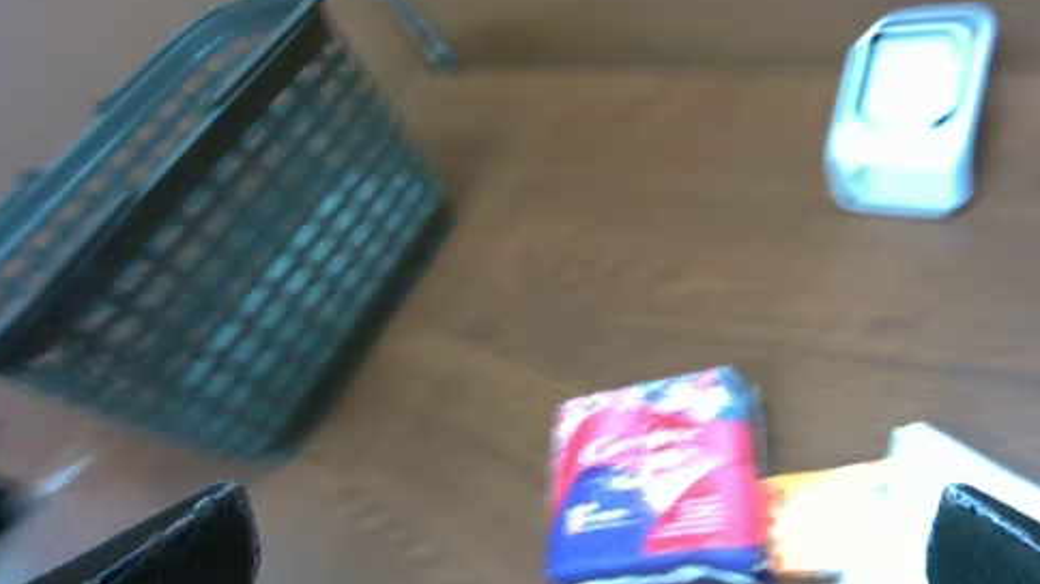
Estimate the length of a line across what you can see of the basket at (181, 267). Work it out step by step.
Physical size ≈ 35.8 cm
Edges: (81, 138), (328, 380)
Size in the image = sqrt((328 - 81)^2 + (380 - 138)^2) = 346 px
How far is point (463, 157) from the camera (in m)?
0.88
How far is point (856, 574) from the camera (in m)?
0.36
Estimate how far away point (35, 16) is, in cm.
79.2
